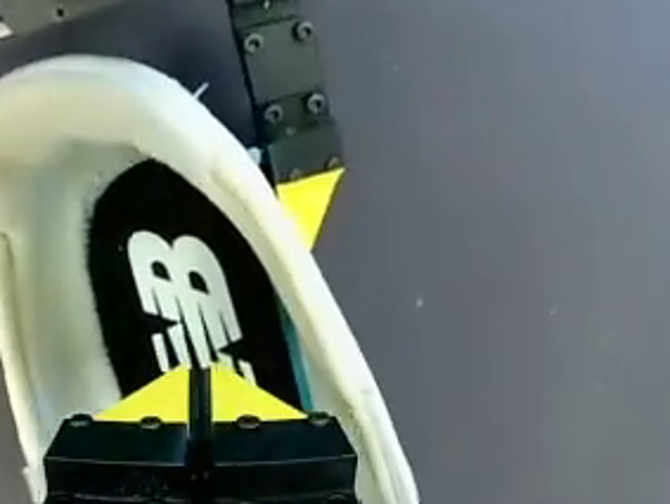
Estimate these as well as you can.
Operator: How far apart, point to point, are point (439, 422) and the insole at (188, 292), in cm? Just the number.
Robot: 12.1
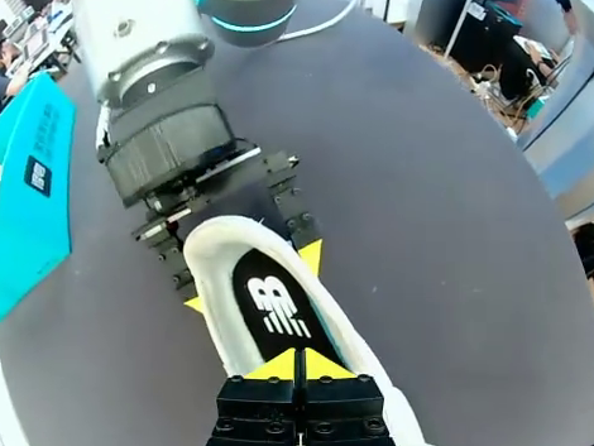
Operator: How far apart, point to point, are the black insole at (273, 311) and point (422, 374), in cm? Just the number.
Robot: 15.5
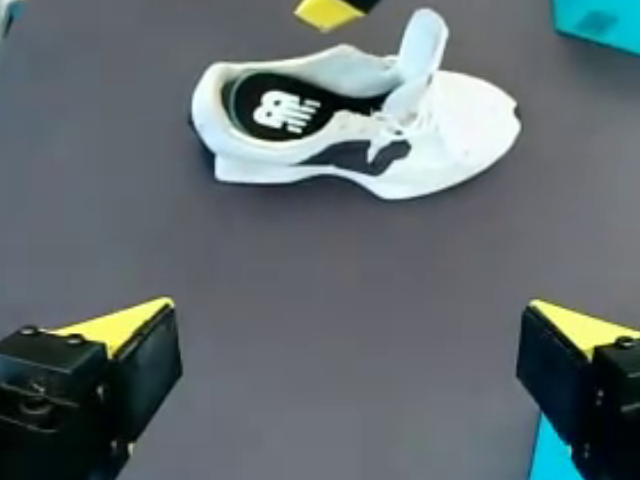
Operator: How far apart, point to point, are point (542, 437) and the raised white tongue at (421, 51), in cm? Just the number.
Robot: 37.1
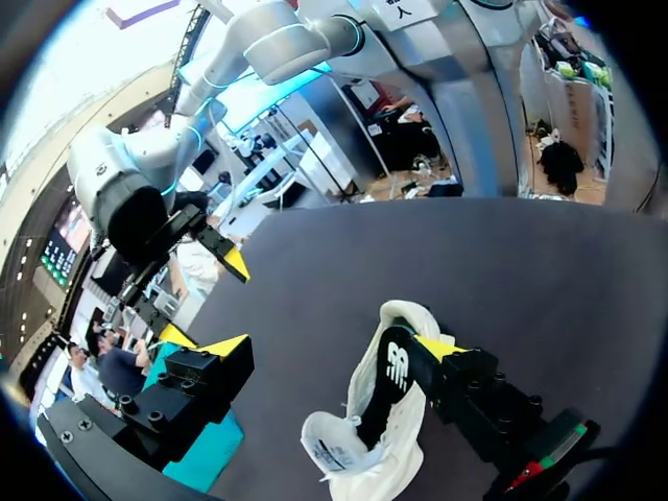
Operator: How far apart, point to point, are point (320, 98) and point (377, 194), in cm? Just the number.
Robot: 103.5
